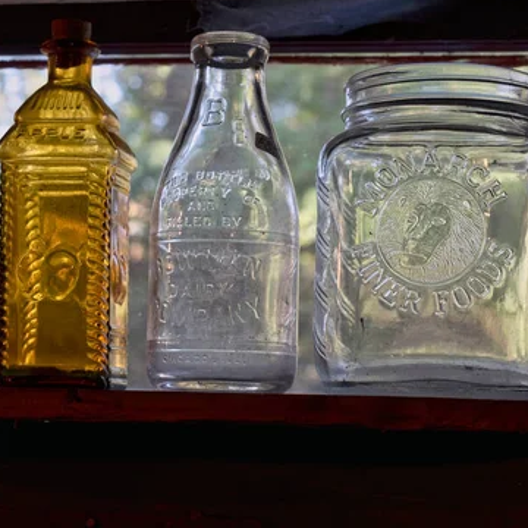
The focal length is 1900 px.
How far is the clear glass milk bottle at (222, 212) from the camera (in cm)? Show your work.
Opposite edges: (222, 31), (222, 391)
Physical size ≈ 23.7 cm
Size in the image = 391 − 31 = 360 px
Distance = focal length × physical size / size in the image = 1900 × 23.7 / 360 = 125.1 cm
